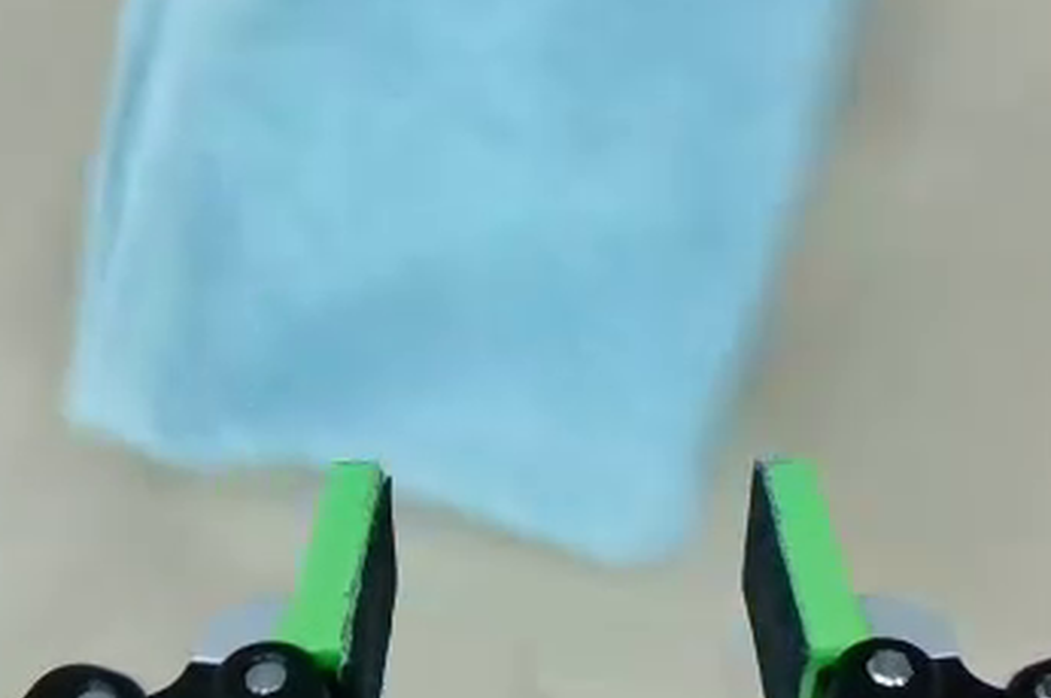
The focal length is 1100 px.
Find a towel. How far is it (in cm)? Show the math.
Pixel: (481, 65)
Edge pixels: (115, 72), (784, 227)
Apparent span = √((784 - 115)² + (227 - 72)²) = 687 px
Real span ≈ 18.8 cm
Distance from the camera = focal length · real span / apparent span = 1100 · 18.8 / 687 = 30.1 cm
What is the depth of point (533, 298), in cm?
29.0
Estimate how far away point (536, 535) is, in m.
0.30
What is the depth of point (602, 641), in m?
0.31
